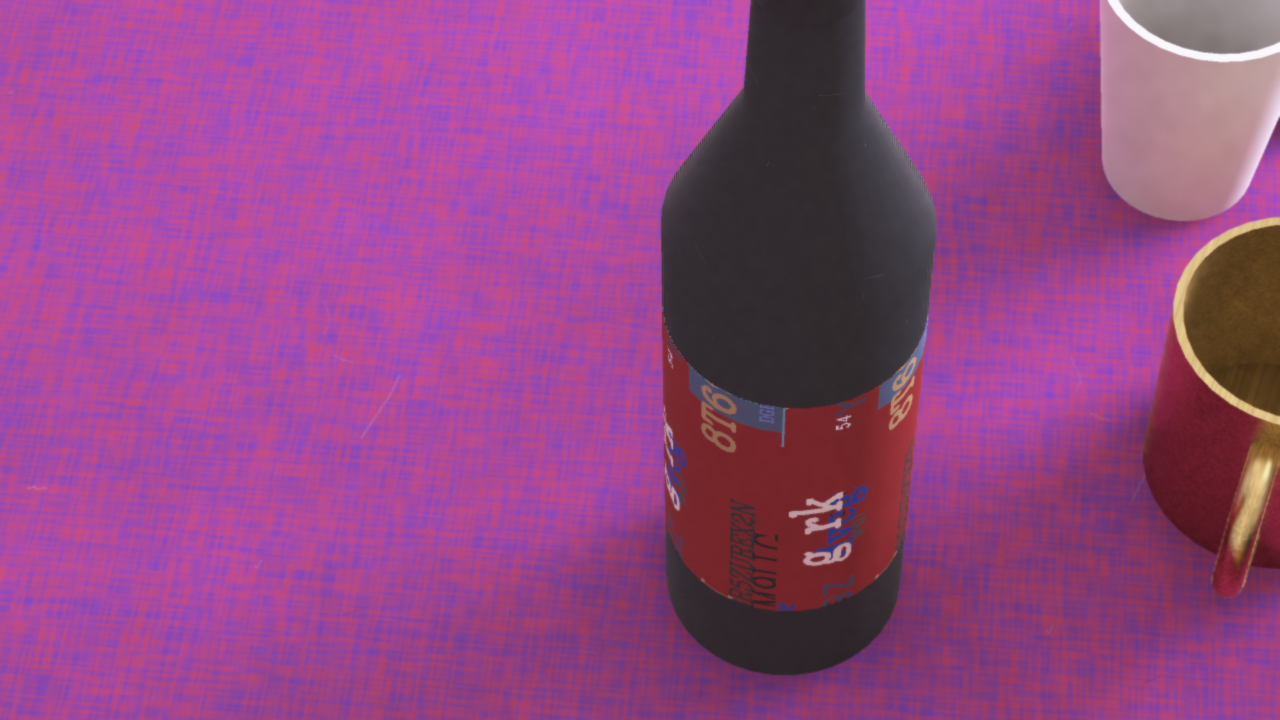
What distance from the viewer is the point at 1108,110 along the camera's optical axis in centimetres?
105.9

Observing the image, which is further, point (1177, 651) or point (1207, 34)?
point (1207, 34)

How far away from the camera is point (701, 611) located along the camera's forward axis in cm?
96.9

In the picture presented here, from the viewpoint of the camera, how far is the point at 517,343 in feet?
3.465

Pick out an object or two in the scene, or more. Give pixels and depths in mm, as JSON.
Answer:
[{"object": "mug", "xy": [1210, 428], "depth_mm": 957}]

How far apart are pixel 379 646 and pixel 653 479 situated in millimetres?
108

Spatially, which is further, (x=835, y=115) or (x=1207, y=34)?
(x=1207, y=34)

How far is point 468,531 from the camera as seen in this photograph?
101.3 cm

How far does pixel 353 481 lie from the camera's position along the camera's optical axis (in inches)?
40.34

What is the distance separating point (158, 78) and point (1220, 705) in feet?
1.460

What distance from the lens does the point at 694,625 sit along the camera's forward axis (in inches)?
38.61

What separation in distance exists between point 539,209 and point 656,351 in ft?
0.244

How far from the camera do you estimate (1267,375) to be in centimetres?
103.9

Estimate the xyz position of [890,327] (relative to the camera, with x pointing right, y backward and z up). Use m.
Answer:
(0.068, -0.841, 0.009)

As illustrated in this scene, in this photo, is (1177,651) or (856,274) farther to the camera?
(1177,651)

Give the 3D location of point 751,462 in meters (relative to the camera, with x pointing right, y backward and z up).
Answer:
(0.032, -0.883, -0.029)

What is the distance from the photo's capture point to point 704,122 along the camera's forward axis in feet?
3.647

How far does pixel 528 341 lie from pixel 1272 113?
26.3 cm
